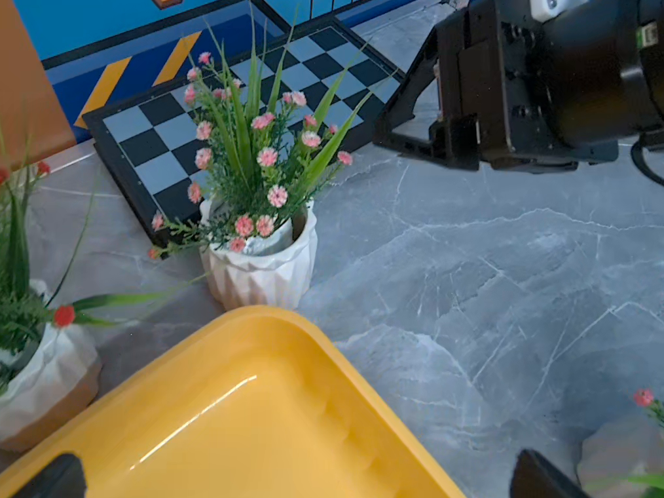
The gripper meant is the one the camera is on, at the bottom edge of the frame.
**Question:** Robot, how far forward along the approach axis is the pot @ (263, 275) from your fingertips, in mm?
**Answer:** 200 millimeters.

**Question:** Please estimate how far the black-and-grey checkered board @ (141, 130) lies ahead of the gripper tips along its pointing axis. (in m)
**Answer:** 0.350 meters.

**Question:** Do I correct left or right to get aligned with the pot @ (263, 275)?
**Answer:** Left.

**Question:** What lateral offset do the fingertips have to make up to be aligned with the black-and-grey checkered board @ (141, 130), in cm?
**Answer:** Left 15.1 centimeters.

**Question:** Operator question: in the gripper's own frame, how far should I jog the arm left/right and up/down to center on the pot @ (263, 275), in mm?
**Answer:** Left 26 millimeters, down 81 millimeters.

